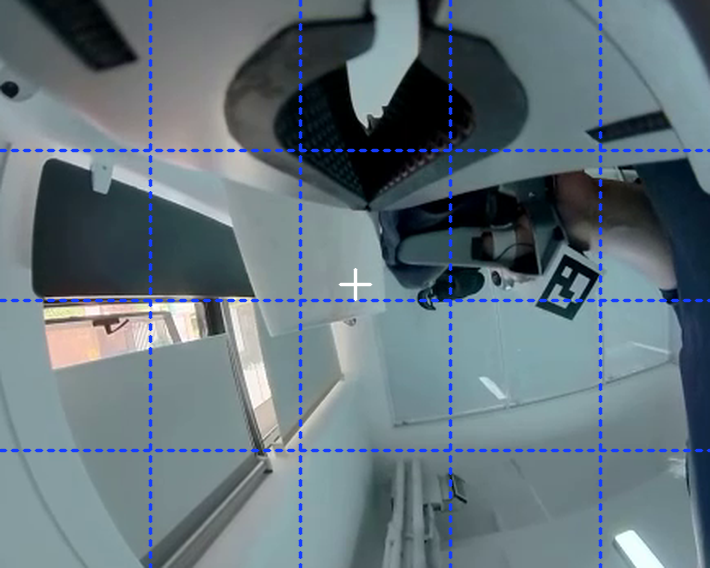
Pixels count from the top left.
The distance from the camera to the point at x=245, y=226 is 19.1 centimeters.
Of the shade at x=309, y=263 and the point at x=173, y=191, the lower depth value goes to the shade at x=309, y=263.
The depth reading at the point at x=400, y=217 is 22.9 centimeters.
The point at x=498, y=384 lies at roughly 227.3 centimeters from the camera.
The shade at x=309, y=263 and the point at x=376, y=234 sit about 6.8 centimeters from each other.
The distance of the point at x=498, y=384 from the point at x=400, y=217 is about 277.2 centimeters.
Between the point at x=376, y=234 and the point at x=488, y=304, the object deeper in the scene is the point at x=488, y=304.
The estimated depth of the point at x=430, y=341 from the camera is 246.1 centimeters.
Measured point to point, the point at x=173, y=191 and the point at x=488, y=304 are 265.0 centimeters apart.
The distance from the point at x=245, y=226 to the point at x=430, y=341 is 251.7 centimeters.
